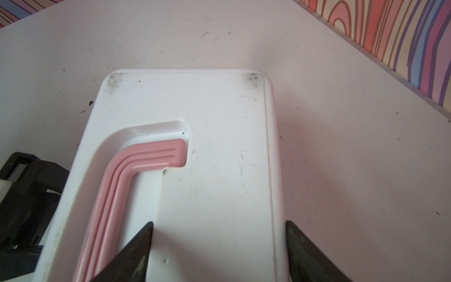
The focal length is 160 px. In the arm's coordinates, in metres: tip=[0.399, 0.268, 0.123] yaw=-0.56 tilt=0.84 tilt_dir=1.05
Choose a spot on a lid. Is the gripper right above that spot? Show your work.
Lid: pixel (219, 117)
Going straight down, the gripper lands at: (214, 230)
Offset right in the image: about 0.004 m
Offset up in the image: about 0.064 m
Image right, in the arm's axes = (cos(yaw), sin(yaw)) = (cos(-0.56), sin(-0.56)) = (0.847, -0.531)
Image up, in the arm's axes = (-sin(yaw), cos(yaw)) = (0.531, 0.847)
Move = offset right * image right + offset up * image up = 0.004 * (0.847, -0.531) + 0.064 * (0.531, 0.847) = (0.037, 0.052) m
Goal = tip + move = (0.399, 0.268) + (0.037, 0.052) = (0.436, 0.320) m
Distance to move = sqrt(0.037^2 + 0.052^2) = 0.064 m
Lined up (within 0.02 m)? 0.064 >= 0.02, so no
